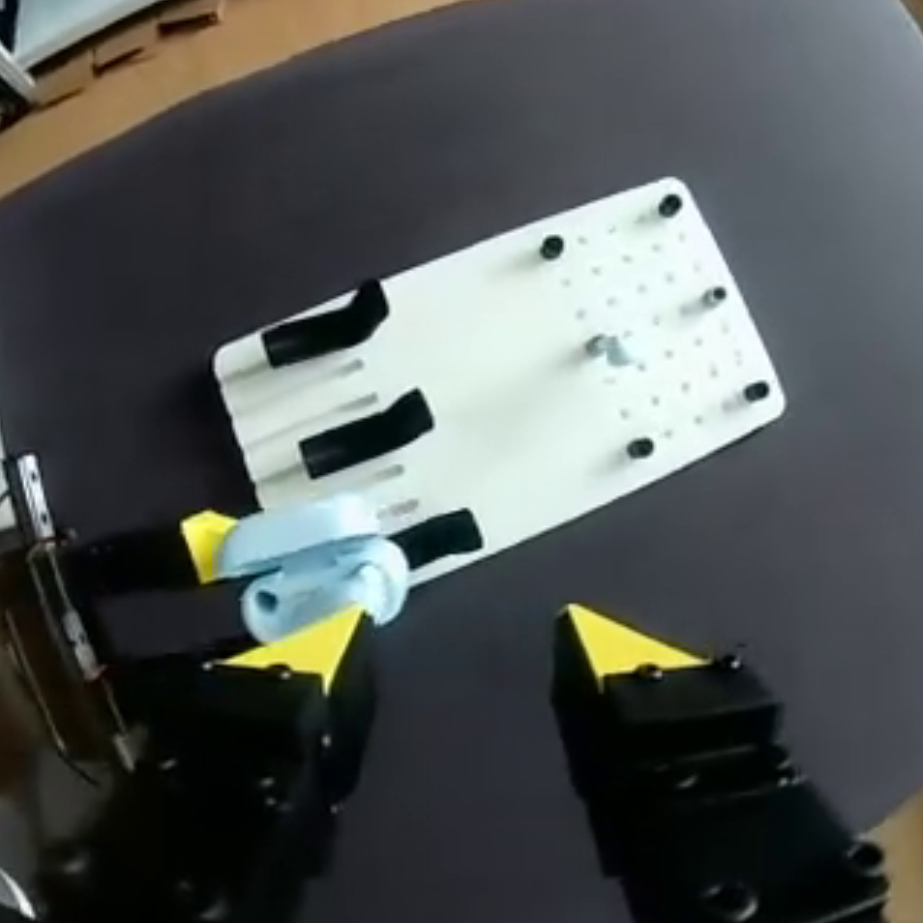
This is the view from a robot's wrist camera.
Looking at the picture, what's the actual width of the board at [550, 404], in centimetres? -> The board at [550, 404]: about 15.8 centimeters.
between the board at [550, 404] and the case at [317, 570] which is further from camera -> The board lies farther out.
